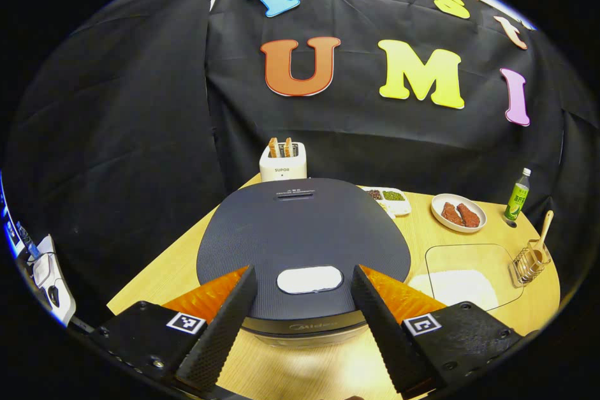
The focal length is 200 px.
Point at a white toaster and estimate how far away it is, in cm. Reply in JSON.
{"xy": [284, 162], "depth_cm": 46.6}
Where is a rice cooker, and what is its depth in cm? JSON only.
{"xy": [305, 242], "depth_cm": 17.4}
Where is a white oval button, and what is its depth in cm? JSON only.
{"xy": [310, 279], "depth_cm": 13.9}
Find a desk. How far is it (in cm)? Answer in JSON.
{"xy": [173, 270], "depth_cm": 31.6}
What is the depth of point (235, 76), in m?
0.632
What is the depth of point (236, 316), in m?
0.091
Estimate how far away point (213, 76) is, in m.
0.629
